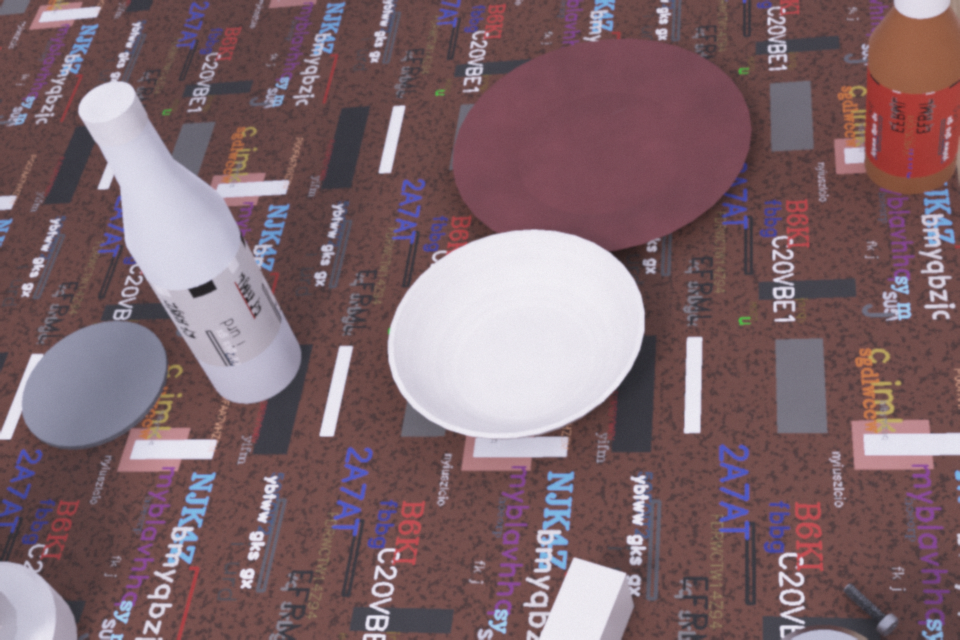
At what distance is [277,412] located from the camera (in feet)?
2.687

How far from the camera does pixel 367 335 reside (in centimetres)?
84.3

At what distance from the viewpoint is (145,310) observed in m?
0.896

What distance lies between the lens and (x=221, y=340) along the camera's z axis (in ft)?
2.549

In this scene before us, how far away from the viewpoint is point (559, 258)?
818mm

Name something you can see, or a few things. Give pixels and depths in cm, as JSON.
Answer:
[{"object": "coaster", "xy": [95, 385], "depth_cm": 85.8}, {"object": "bowl", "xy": [516, 334], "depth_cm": 81.3}]

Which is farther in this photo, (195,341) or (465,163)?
(465,163)

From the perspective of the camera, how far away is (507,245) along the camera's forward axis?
0.824 metres

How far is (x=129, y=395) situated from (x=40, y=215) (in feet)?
0.687

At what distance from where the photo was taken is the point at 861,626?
66.0cm

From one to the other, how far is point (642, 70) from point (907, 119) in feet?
0.700

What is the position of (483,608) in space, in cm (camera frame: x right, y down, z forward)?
(0.2, 15.6, 70.8)

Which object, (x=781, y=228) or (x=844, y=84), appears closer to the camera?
(x=781, y=228)

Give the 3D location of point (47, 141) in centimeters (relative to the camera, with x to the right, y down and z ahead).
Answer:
(-34.0, -14.1, 103.1)

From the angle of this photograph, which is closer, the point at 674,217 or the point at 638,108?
the point at 674,217

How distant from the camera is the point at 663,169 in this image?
874mm

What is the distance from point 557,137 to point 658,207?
0.347ft

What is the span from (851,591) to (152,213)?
416 mm
